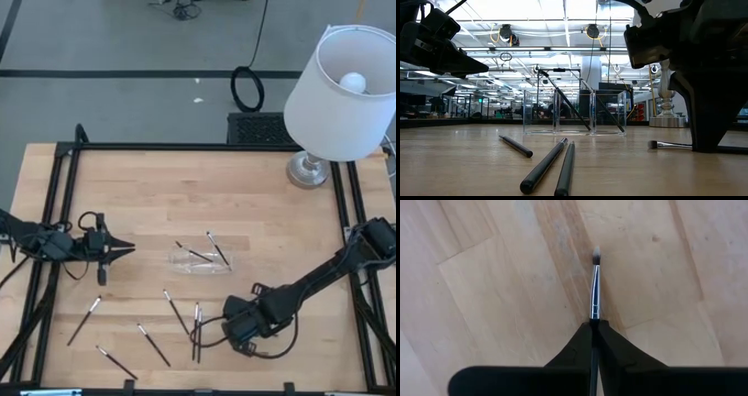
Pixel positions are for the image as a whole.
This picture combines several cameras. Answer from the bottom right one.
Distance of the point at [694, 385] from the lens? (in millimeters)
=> 34
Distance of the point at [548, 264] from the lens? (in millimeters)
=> 74
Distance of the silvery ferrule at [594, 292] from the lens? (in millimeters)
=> 78
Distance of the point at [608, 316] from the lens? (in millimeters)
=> 81
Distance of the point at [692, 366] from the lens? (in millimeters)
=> 88
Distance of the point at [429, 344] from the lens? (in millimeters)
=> 85
